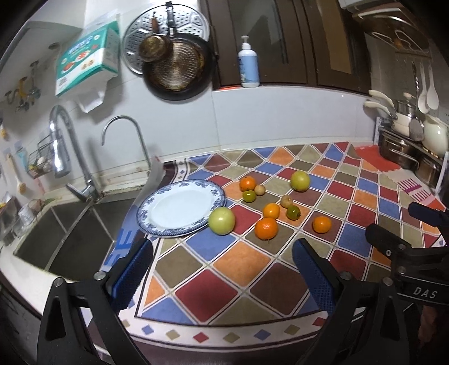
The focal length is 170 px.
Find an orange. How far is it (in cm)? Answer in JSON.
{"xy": [265, 230], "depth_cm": 27.6}
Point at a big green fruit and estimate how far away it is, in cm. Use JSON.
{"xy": [222, 219], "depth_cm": 29.7}
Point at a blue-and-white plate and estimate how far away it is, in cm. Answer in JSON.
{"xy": [178, 209], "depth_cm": 40.0}
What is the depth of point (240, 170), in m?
0.537
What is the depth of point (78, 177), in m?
0.594
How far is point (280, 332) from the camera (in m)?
0.151
